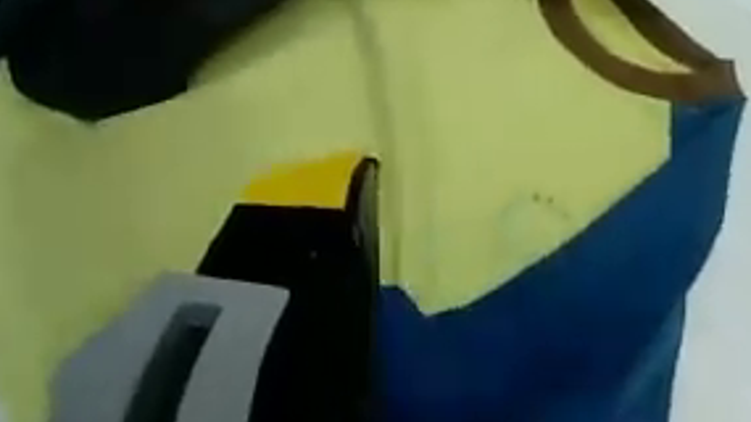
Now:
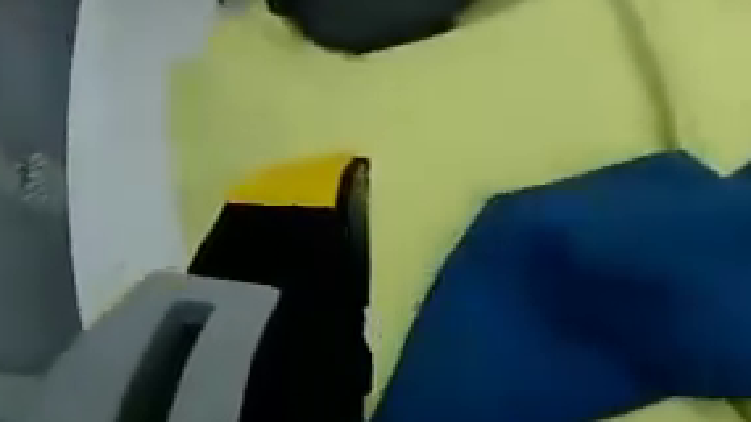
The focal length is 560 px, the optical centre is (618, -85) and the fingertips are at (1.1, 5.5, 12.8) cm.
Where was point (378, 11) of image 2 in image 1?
[112, 68]
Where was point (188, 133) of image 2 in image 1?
out of view
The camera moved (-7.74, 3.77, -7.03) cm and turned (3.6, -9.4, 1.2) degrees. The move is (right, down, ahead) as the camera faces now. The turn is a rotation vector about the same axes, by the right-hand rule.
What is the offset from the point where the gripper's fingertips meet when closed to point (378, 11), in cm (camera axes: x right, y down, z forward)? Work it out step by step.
Same point in image 1: (112, 68)
Lens distortion: too large to triangulate
Depth by eye ≈ 28.1 cm
Right of the camera ≈ -13.1 cm
Down from the camera ≈ 5.2 cm
Offset = (right, down, depth) - fingertips = (-13.1, 5.2, 28.1) - (1.1, 5.5, 12.8) = (-14.2, -0.3, 15.3) cm
Between the fingers? no
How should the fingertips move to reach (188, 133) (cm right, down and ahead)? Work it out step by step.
Same point in image 1: out of view, so can't triangulate
Depth by eye ≈ 19.0 cm
Right of the camera ≈ -20.3 cm
Down from the camera ≈ 10.3 cm
Offset = (right, down, depth) - fingertips = (-20.3, 10.3, 19.0) - (1.1, 5.5, 12.8) = (-21.4, 4.8, 6.2) cm
Between the fingers? no
